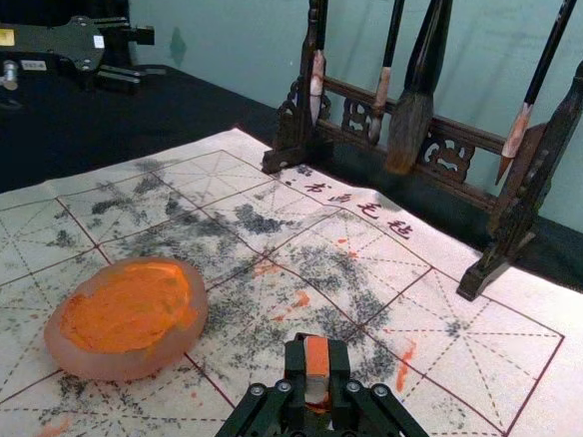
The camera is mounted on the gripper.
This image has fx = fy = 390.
- For this image, determine the depth of the block near (317, 358). Use a full sentence.
- In this image, the depth of the block near (317, 358) is roughly 14.7 cm.
- Where along the depth axis is point (441, 389), counting from the camera? Use a full sentence.
- The camera sees point (441, 389) at a depth of 22.8 cm.
- Find the real distance, not the image one, between the block near (317, 358) and point (182, 148). Use a full sentence.
- The distance from the block near (317, 358) to point (182, 148) is 40.4 cm.
- Of point (70, 301) and point (219, 410), which lies nearer to the camera? Use a full sentence.
- For point (70, 301) versus point (219, 410), closer to the camera is point (219, 410).
- depth check: point (329, 56) vs point (121, 196), which is farther
Use a full sentence.
- For point (329, 56) versus point (121, 196), the deeper object is point (329, 56).
- How far is point (182, 148) from where the picture was taken? Use a full sentence.
- In camera coordinates, point (182, 148) has a depth of 49.5 cm.
- Quick one: depth of point (204, 404)? Use a full sentence.
- Point (204, 404) sits 21.6 cm from the camera.
